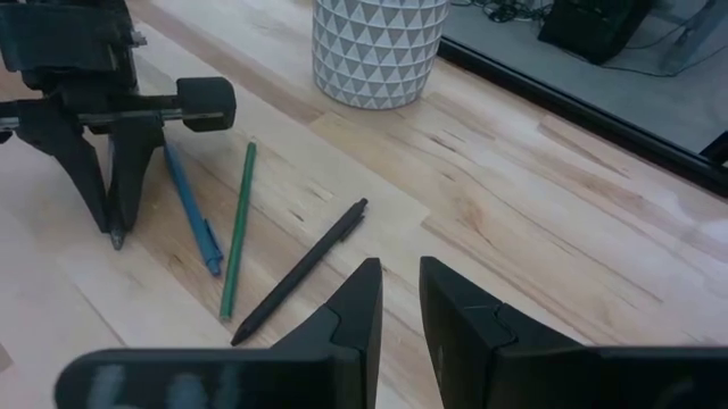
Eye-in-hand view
distance from fingertips to the blue pen at x=200, y=226: 21cm
up-down alignment to the white patterned pot at x=375, y=34, tool frame: 8cm up
end effector lateral offset to the green pencil at x=243, y=200: 11cm to the left
gripper lateral delta to the black pen at x=353, y=217: 2cm to the left
forward end effector travel left to the white patterned pot at x=375, y=34: 26cm
